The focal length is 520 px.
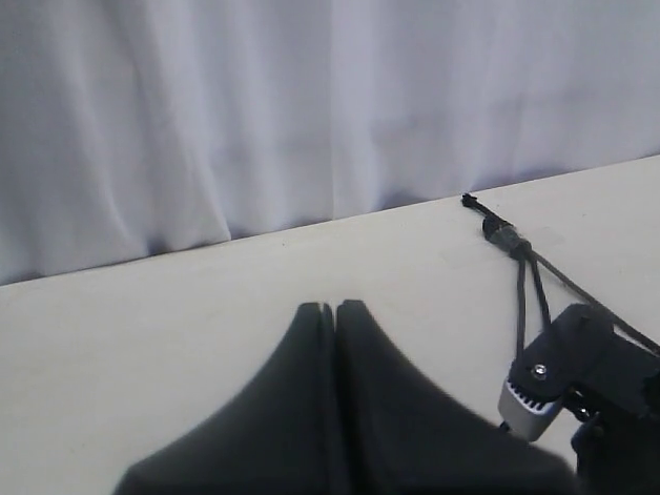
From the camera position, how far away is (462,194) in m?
0.720

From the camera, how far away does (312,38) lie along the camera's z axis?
1.751 ft

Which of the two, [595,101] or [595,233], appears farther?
[595,101]

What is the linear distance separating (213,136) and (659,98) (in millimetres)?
599

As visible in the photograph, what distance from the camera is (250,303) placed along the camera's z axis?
560mm

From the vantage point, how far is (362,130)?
0.617 m

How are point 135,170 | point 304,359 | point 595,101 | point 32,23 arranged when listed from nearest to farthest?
point 304,359
point 32,23
point 135,170
point 595,101

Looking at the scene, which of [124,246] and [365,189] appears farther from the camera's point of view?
[365,189]

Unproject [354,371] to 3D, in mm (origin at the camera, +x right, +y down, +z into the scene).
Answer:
(4, 20, 86)

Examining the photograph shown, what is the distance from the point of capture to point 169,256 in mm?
633

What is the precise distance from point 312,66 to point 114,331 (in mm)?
346

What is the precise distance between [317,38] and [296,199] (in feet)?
0.644

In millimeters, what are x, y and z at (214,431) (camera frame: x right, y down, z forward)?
(-15, 23, 68)

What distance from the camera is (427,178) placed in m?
0.690

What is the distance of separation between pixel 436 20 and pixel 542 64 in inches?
6.35

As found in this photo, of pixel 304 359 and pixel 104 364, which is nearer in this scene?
pixel 304 359

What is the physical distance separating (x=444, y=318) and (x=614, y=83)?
410 millimetres

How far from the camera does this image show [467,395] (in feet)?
1.488

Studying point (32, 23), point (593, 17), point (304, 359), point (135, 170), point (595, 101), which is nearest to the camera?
point (304, 359)

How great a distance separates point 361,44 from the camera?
554 millimetres

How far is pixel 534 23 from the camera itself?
595mm

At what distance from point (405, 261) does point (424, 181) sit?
0.471ft

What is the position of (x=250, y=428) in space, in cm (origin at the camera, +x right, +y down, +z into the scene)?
(-1.0, 2.3, 6.8)
